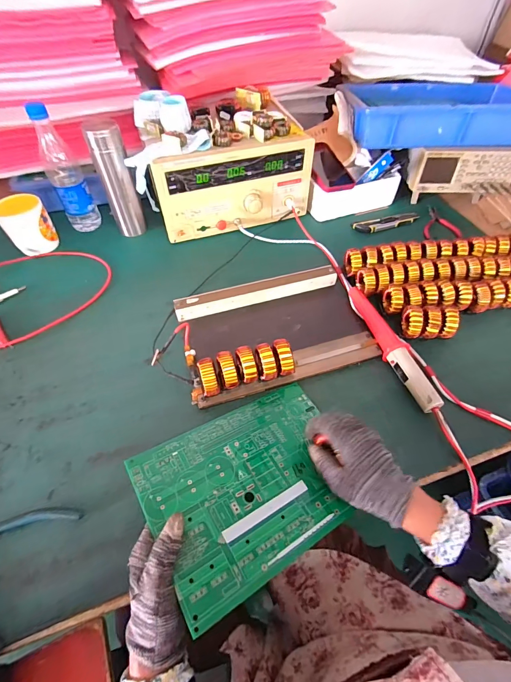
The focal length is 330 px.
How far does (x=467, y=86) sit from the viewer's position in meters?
0.828

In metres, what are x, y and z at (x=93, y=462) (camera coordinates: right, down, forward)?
(-0.210, 0.158, 0.428)

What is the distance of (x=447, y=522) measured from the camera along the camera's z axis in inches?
12.55

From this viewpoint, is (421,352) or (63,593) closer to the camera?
(63,593)

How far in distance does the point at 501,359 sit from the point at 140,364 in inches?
22.24

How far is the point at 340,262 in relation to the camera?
0.658 meters

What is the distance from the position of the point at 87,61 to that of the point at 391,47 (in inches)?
28.18

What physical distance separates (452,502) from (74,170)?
814 millimetres

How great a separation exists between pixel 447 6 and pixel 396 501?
5.444 feet

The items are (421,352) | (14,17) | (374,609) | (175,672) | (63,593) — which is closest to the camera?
(175,672)

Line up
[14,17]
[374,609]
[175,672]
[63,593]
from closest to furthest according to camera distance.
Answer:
[175,672] → [63,593] → [374,609] → [14,17]

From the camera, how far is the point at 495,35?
3.662 feet

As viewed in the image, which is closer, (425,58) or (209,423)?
(209,423)

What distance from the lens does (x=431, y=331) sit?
521 mm

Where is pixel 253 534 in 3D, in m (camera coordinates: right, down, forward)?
(-0.002, 0.205, 0.346)

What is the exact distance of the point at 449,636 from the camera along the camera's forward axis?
0.394 m

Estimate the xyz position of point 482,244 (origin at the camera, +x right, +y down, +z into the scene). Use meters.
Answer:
(0.434, -0.183, 0.625)

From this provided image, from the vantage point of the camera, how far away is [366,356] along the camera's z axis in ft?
1.705

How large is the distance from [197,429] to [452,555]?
30.0 cm

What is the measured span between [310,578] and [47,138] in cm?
83.6

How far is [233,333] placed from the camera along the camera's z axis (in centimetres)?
54.9

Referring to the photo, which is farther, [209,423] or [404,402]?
[404,402]

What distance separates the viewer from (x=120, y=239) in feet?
2.369
